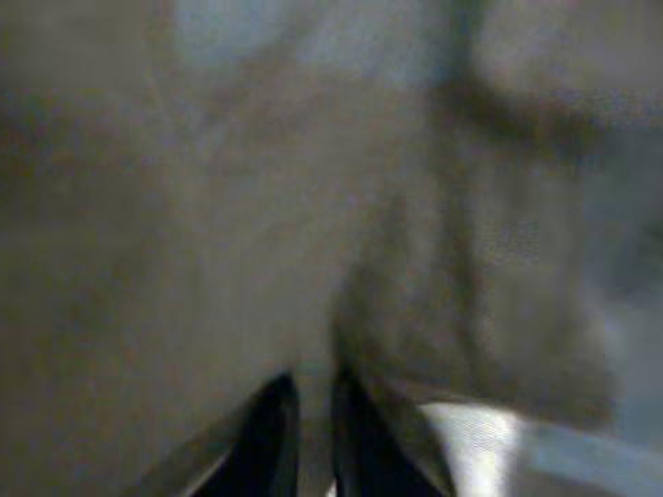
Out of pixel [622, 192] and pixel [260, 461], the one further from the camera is pixel [622, 192].
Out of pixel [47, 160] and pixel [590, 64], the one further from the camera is pixel [47, 160].
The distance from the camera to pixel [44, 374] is 113 mm.
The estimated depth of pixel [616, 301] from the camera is 91 mm.
